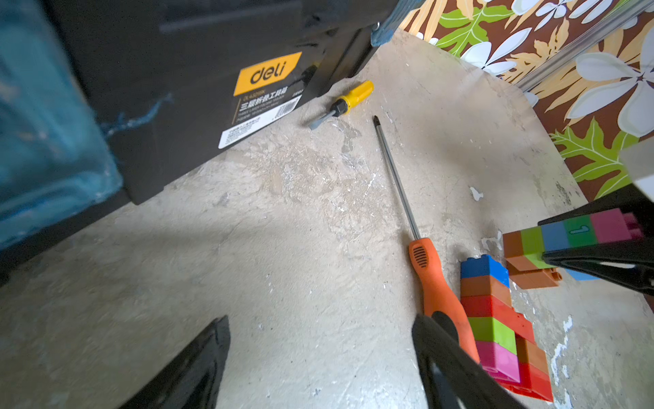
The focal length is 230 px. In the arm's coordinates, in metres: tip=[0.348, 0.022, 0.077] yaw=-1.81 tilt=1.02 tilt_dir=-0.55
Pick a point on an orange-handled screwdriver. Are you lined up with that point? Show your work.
Orange-handled screwdriver: pixel (435, 279)
Where the gripper would land if it went straight down: (278, 329)
Gap right in the image ≈ 0.135 m
Gap up in the image ≈ 0.035 m
Image right, in the arm's axes = (cos(yaw), sin(yaw)) = (cos(-1.81), sin(-1.81)) = (-0.237, -0.972)
Image up, in the arm's axes = (-sin(yaw), cos(yaw)) = (0.972, -0.237)
Move = gap right · image right + gap up · image up = 0.135 · (-0.237, -0.972) + 0.035 · (0.972, -0.237) = (0.002, -0.140) m
Goal = tip + move = (0.348, 0.022) + (0.002, -0.140) = (0.350, -0.118) m
Distance to move = √(0.002² + (-0.140)²) = 0.140 m
Lined up (within 0.02 m)? 0.140 ≥ 0.02, so no
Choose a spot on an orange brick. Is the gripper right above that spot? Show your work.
Orange brick: pixel (527, 276)
Where the gripper would land if it went straight down: (278, 329)
Gap right in the image ≈ 0.304 m
Gap up in the image ≈ 0.052 m
Image right, in the arm's axes = (cos(yaw), sin(yaw)) = (cos(-1.81), sin(-1.81)) = (-0.237, -0.972)
Image up, in the arm's axes = (-sin(yaw), cos(yaw)) = (0.972, -0.237)
Move = gap right · image right + gap up · image up = 0.304 · (-0.237, -0.972) + 0.052 · (0.972, -0.237) = (-0.022, -0.308) m
Goal = tip + move = (0.348, 0.022) + (-0.022, -0.308) = (0.326, -0.286) m
Distance to move = √((-0.022)² + (-0.308)²) = 0.309 m
Lined up (within 0.02 m)? 0.309 ≥ 0.02, so no
